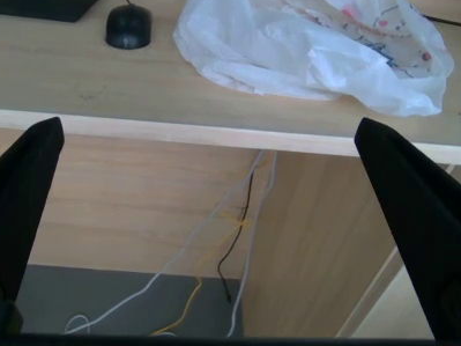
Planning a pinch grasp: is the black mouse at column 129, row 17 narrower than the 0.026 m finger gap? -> no
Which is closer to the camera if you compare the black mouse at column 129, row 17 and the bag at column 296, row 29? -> bag
